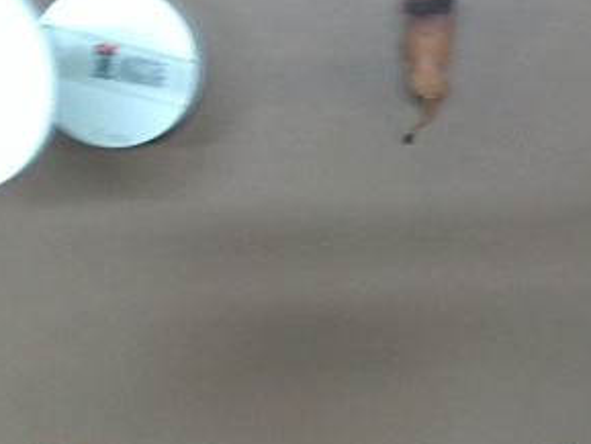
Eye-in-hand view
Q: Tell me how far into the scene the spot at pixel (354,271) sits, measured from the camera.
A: 0.618 m
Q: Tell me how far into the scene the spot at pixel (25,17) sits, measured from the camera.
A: 0.370 m
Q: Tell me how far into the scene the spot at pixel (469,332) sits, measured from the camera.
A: 0.621 m
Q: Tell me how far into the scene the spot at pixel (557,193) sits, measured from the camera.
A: 0.589 m
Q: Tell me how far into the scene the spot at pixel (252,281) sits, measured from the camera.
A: 0.627 m
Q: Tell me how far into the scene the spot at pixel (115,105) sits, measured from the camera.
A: 0.575 m
